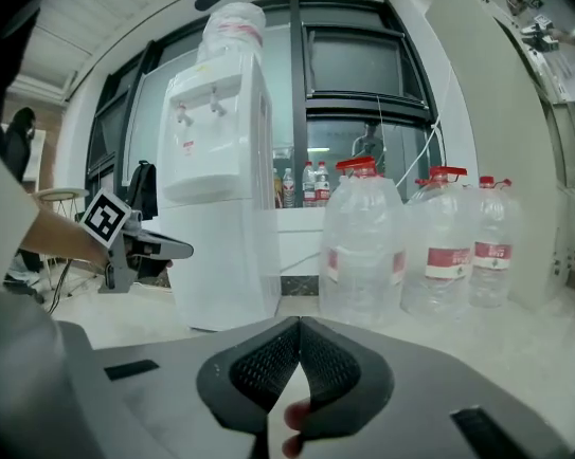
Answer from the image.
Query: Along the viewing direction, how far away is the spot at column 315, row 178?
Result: 73.5cm
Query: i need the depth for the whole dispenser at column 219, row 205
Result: 37.4cm
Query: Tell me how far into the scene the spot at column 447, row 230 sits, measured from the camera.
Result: 34.3cm
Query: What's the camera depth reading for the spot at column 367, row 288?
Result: 37.5cm
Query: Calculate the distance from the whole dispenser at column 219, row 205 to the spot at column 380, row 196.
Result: 39.2cm
